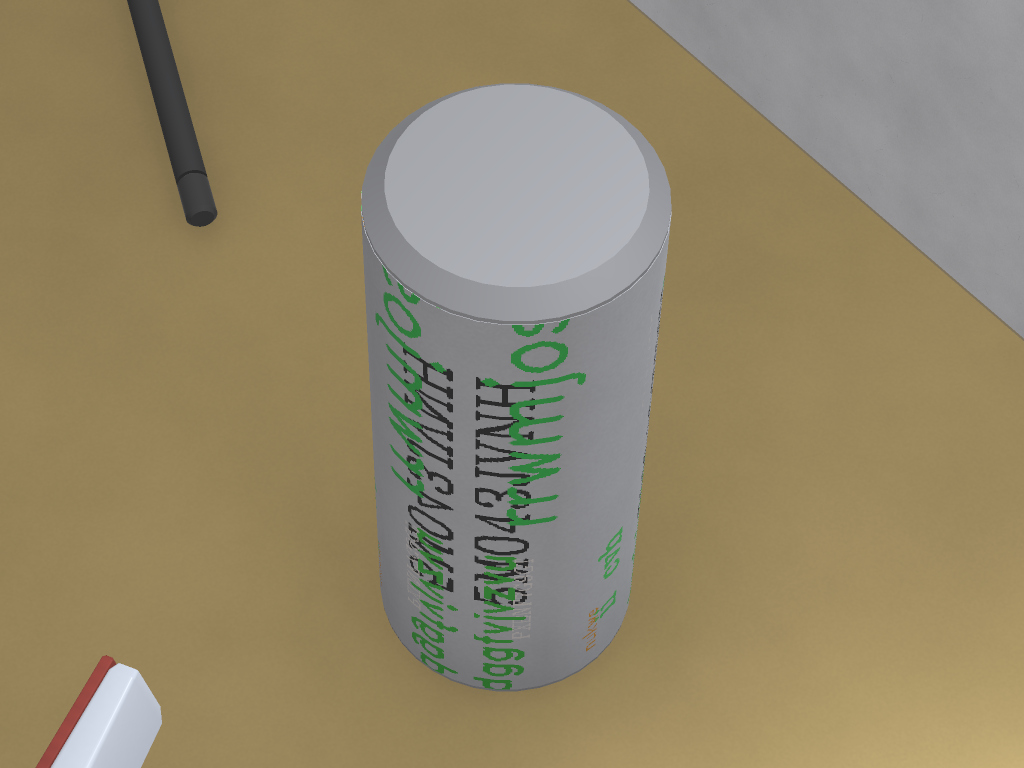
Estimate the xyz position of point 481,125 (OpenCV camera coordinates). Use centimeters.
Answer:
(-0.5, -4.5, 42.6)

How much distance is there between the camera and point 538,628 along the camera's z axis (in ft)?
1.603

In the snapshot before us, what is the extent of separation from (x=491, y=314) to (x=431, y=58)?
0.731 feet

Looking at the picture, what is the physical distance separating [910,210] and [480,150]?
2.448ft

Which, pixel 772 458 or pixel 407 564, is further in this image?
pixel 772 458

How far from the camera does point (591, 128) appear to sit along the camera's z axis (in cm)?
42.6

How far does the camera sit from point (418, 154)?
1.383ft

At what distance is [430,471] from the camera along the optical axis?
45.0 centimetres

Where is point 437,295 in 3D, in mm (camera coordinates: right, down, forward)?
(-12, -15, 408)

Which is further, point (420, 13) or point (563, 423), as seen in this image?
point (420, 13)

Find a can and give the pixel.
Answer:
(511, 375)

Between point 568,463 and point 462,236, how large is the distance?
54 mm

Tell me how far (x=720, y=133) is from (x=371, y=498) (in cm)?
13.5

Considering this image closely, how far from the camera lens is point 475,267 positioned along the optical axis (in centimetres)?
40.7

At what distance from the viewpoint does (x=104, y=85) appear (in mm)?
610

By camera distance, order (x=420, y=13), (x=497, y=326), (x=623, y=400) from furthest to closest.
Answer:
(x=420, y=13), (x=623, y=400), (x=497, y=326)

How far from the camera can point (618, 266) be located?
0.410m

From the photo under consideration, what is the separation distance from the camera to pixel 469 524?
0.458 metres
